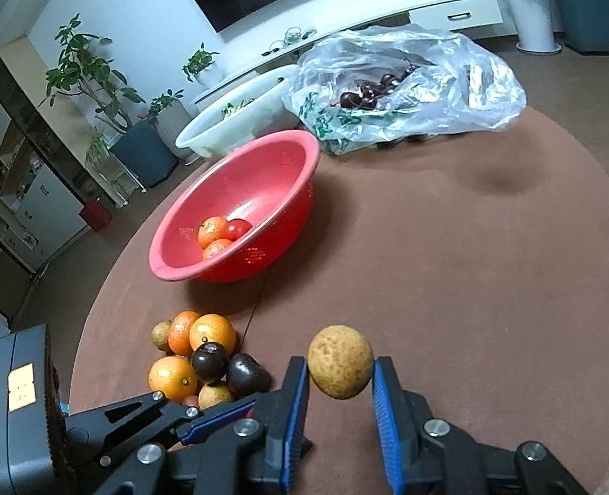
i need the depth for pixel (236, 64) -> 2086 mm.
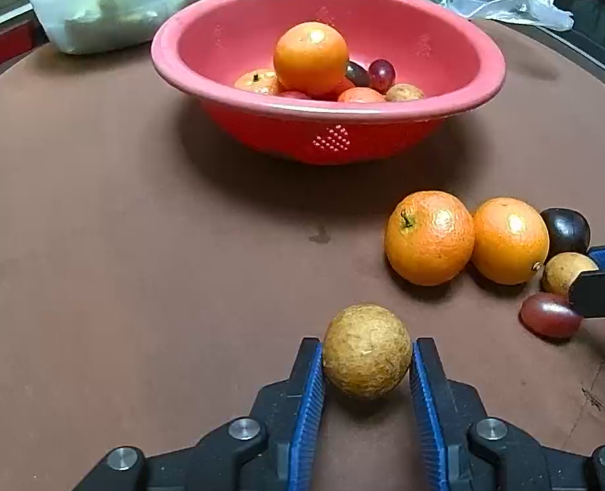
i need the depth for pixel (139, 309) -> 156 mm.
